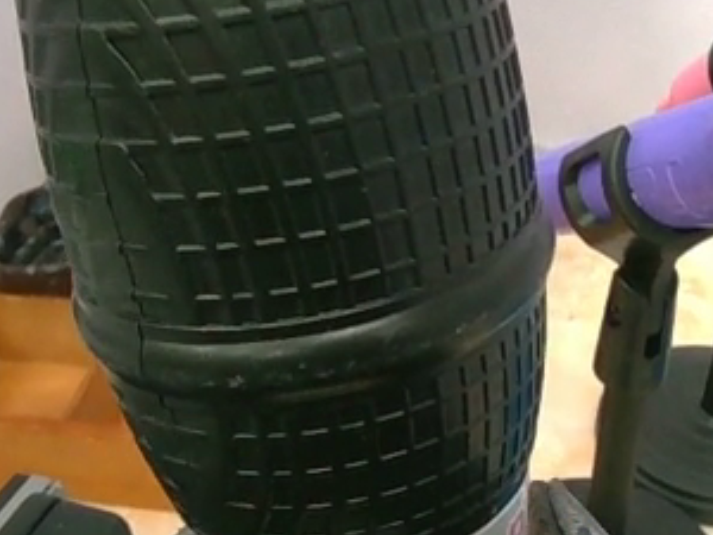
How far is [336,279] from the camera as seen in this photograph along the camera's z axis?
0.247 feet

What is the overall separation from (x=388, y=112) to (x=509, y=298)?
18 millimetres

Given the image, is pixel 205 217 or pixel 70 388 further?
pixel 70 388

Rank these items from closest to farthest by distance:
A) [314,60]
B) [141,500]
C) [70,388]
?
[314,60] < [141,500] < [70,388]

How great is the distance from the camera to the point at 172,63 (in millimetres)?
70

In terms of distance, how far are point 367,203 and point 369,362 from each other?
0.01 m

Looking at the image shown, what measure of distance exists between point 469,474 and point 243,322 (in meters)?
0.03

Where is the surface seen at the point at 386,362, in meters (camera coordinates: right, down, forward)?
(0.002, 0.007, 0.078)

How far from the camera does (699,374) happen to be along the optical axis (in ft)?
1.57

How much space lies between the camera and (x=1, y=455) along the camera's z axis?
0.47 m

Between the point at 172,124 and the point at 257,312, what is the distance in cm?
1.5

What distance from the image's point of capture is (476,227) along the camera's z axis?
0.255ft

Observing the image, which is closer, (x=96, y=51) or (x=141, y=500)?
(x=96, y=51)

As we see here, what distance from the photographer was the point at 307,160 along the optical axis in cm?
7.2

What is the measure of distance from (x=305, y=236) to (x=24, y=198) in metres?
0.52

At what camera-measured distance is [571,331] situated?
53.3cm

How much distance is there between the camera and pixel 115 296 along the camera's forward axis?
0.08m

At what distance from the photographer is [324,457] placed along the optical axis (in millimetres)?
81

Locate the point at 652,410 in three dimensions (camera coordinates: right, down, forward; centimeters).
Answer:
(13.7, 6.6, 46.2)

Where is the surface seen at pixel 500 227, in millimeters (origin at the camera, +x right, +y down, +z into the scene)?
(11, -3, 79)

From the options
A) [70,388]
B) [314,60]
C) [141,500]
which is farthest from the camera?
[70,388]

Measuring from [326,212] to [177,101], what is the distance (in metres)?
0.01
